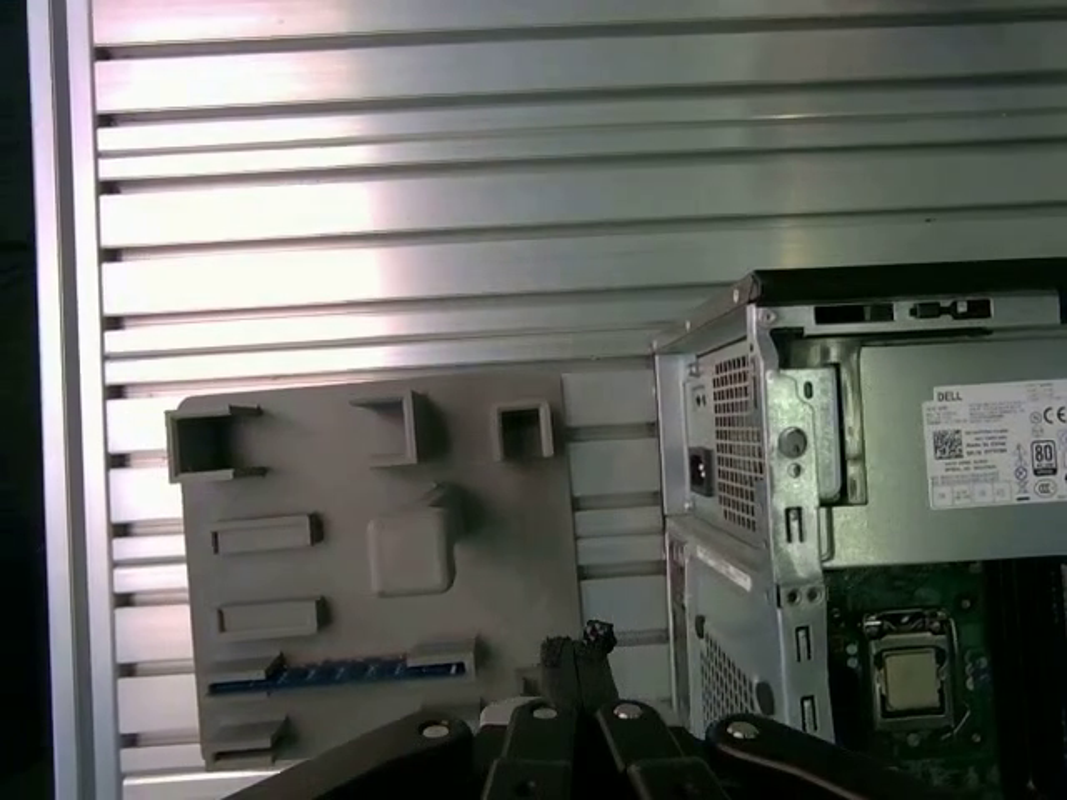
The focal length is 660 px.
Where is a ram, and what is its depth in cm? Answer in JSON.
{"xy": [334, 670], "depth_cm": 35.5}
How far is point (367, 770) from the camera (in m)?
0.095
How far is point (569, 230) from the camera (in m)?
0.386
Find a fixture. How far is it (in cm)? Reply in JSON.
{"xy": [385, 484], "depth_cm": 37.0}
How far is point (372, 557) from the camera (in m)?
0.234
